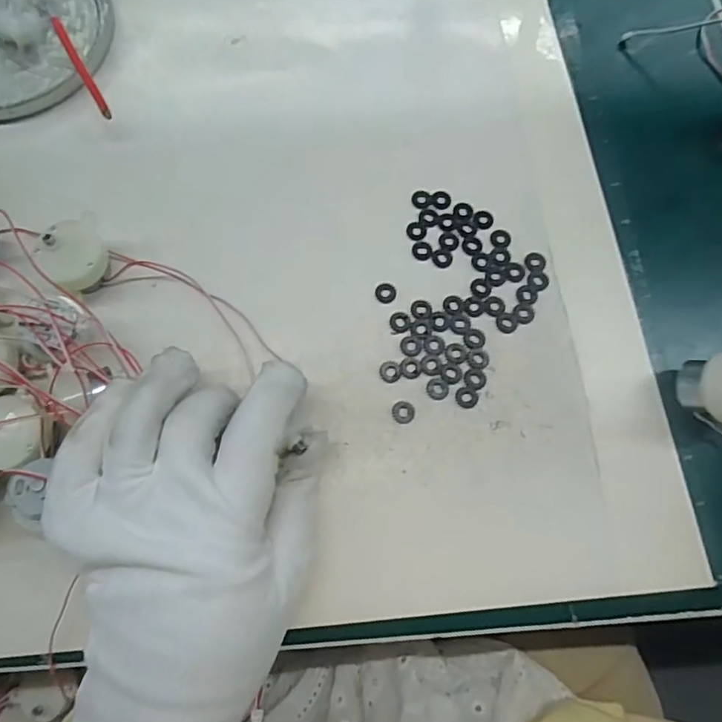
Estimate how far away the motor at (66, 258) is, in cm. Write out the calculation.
Edges: (56, 222), (87, 292)
True span ≈ 3.8 cm
Span in pixels = √((87 − 56)² + (292 − 222)²) = 77 px
Focal length ≈ 540 px
Depth = focal length × true span / span in pixels = 540 × 3.8 / 77 = 26.6 cm
